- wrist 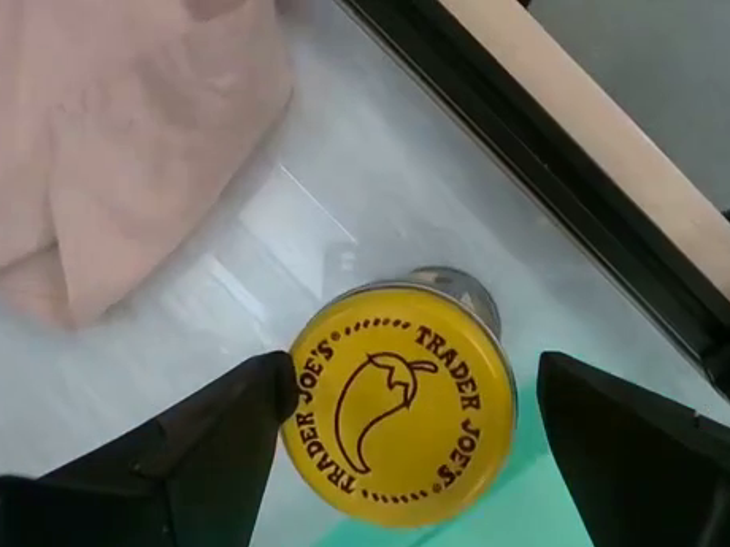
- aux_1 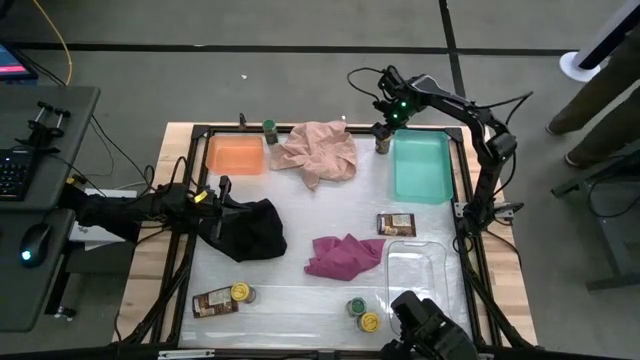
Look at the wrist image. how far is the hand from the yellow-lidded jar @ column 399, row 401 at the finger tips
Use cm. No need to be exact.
1 cm.

